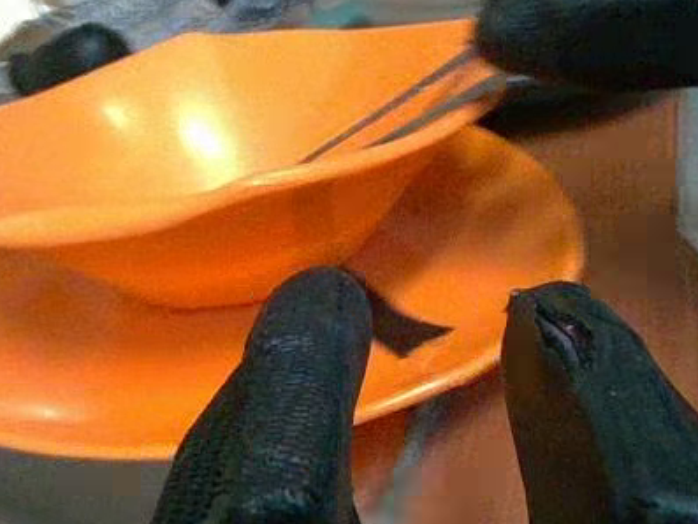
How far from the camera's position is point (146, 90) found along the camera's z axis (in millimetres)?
298

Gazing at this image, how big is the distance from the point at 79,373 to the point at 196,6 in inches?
16.17

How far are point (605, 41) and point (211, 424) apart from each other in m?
0.128

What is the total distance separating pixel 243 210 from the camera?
15.7cm

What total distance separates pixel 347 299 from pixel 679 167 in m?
0.229

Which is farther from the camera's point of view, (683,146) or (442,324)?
(683,146)

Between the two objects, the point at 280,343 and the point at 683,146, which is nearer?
the point at 280,343

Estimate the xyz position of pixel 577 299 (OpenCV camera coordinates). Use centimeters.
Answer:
(2.8, 0.5, 8.8)

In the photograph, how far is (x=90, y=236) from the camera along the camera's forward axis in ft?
0.501

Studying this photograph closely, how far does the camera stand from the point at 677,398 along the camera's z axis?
70 millimetres

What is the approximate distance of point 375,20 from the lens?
35.5cm

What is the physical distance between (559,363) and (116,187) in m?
0.228

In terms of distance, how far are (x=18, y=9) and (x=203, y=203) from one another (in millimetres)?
420

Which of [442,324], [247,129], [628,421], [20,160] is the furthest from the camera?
[247,129]

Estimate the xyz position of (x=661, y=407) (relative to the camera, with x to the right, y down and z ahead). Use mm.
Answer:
(30, 14, 67)

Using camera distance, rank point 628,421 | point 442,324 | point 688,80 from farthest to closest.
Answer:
point 442,324 > point 688,80 > point 628,421

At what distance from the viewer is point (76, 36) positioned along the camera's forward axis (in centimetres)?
40.2

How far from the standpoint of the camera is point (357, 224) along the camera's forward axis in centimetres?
20.5

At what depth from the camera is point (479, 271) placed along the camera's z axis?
0.709 ft

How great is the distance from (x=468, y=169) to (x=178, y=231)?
14.1cm

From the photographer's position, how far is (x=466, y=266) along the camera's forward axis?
221 mm

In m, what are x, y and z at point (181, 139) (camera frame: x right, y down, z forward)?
(-0.069, -0.050, 0.294)

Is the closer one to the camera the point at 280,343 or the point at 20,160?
the point at 280,343
